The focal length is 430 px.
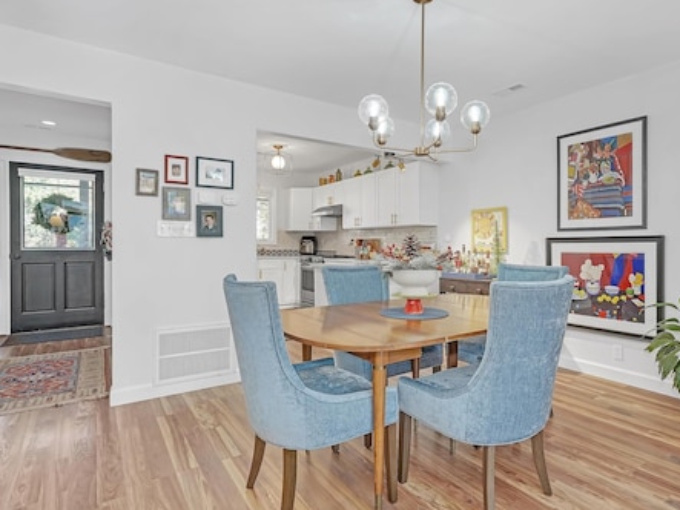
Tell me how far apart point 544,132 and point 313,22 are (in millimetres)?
2431

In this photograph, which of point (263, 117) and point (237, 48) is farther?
point (263, 117)

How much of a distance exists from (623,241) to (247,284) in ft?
10.1

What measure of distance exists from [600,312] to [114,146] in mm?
3995

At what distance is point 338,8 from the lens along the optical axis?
2.43 metres

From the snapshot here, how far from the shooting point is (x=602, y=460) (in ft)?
6.92

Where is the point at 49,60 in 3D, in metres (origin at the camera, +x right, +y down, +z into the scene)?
(-1.85, -1.26, 3.02)

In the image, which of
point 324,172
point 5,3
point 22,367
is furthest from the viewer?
point 324,172

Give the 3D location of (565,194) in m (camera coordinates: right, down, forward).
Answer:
(2.04, -0.55, 3.63)

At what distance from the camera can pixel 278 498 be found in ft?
6.47

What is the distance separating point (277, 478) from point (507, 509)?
1.08m

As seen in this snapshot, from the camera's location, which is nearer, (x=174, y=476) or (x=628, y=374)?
(x=174, y=476)

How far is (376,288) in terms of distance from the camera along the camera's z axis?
3.01m

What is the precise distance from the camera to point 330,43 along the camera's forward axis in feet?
9.45

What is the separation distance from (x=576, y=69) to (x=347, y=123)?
2.07m

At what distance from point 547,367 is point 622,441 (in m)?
1.22

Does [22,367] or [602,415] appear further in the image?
[22,367]

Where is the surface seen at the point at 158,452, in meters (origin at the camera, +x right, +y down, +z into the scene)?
(-0.96, 1.07, 2.48)

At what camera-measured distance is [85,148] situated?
18.9 feet

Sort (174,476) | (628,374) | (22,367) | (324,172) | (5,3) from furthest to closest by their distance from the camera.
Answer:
(324,172)
(22,367)
(628,374)
(5,3)
(174,476)

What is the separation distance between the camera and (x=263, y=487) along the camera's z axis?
6.78ft

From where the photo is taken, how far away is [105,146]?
5.88 m

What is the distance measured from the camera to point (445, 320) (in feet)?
6.90
